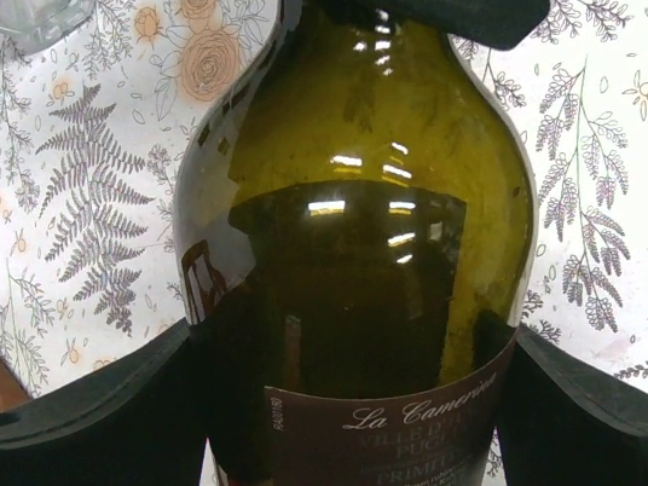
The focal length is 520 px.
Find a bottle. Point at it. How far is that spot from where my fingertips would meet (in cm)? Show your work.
Where the fingertips would meet: pixel (357, 320), depth ≈ 14.9 cm
Bottle: pixel (353, 195), depth ≈ 7.9 cm
Ahead = object depth − fingertip depth = 7.9 − 14.9 = -7.0 cm
Right of the fingertips ≈ 0.0 cm
Down from the fingertips ≈ -2.8 cm
Distance = √(ahead² + right² + down²) = √((-7.0)² + 0.0² + (-2.8)²) = 7.5 cm
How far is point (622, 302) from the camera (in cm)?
20.4
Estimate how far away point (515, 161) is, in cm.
9.2
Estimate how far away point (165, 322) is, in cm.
29.9
